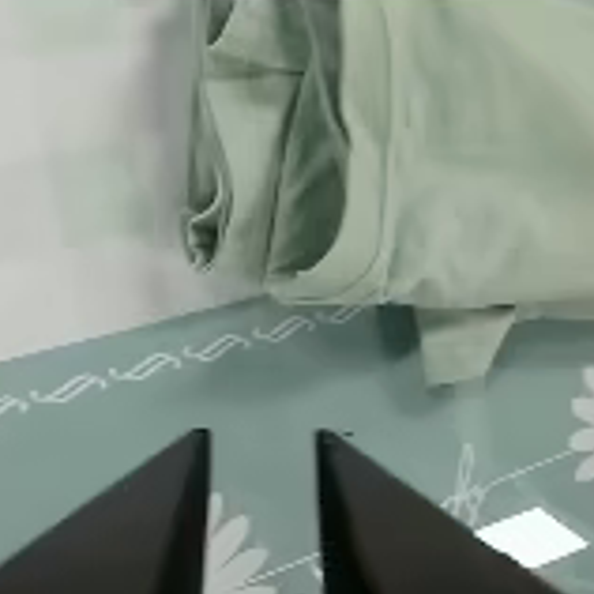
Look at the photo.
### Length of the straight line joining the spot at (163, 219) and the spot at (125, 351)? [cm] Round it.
I'd say 6 cm.

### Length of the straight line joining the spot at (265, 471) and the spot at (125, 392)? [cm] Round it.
I'd say 8 cm.

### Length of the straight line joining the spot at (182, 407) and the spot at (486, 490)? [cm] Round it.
I'd say 18 cm.

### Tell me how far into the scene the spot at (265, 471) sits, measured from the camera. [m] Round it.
Depth: 0.42 m.

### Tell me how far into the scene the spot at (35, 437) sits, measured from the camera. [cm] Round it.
37 cm.

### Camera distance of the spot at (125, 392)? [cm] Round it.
Maybe 38 cm.

